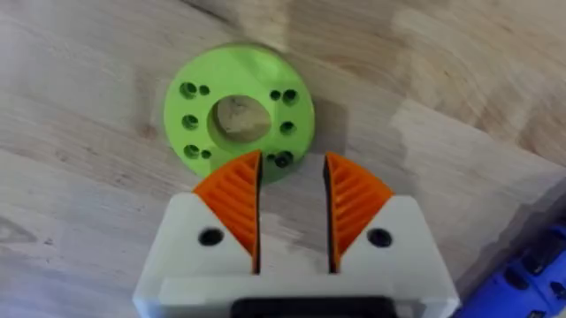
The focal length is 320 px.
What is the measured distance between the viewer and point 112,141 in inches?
8.55

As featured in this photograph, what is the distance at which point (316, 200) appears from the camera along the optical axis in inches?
9.40

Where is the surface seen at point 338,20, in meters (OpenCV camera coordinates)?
(0.029, -0.077, 0.185)

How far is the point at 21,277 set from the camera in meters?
0.272

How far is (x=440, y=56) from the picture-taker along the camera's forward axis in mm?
194

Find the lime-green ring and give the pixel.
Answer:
(236,112)

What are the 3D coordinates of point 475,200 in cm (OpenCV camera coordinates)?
(14.0, 3.4, 24.0)

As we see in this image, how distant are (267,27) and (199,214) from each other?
111 mm

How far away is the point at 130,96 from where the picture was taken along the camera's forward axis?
204 mm

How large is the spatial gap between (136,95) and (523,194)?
10.98 inches

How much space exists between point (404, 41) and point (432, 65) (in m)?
0.024

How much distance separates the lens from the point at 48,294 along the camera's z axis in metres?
0.281

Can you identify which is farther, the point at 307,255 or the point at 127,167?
the point at 307,255

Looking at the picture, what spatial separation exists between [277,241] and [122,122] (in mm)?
142

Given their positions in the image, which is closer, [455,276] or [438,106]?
[438,106]

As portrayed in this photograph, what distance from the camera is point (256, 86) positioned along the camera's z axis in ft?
0.595

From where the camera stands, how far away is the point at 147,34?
0.187 metres

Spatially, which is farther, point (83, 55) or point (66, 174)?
point (66, 174)
